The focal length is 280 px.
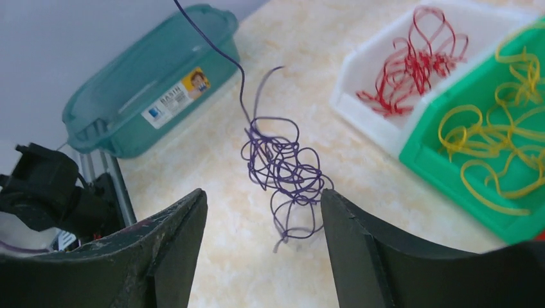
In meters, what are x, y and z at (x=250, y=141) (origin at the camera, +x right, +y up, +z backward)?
(-0.033, 0.022, -0.423)

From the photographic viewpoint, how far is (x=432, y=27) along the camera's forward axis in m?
0.345

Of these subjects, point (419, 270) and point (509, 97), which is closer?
point (419, 270)

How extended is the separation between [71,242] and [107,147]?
0.529 ft

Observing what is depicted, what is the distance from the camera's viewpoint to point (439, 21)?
336 millimetres

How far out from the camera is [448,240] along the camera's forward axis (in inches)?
10.04

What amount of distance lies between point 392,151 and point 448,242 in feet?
0.329

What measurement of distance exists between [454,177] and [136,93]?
0.627 metres

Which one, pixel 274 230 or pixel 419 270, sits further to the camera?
pixel 274 230

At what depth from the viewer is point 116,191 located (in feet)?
1.551

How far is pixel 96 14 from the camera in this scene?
543 millimetres

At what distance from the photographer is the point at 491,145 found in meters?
0.273

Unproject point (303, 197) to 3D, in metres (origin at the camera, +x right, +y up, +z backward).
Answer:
(0.037, -0.051, -0.336)

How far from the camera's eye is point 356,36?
1.546 feet

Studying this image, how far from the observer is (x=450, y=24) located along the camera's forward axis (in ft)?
1.078

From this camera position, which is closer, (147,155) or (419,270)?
(419,270)

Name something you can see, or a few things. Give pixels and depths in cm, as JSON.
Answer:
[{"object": "teal lidded box", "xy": [147, 77], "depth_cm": 62.7}]

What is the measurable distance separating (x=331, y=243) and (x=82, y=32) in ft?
2.134
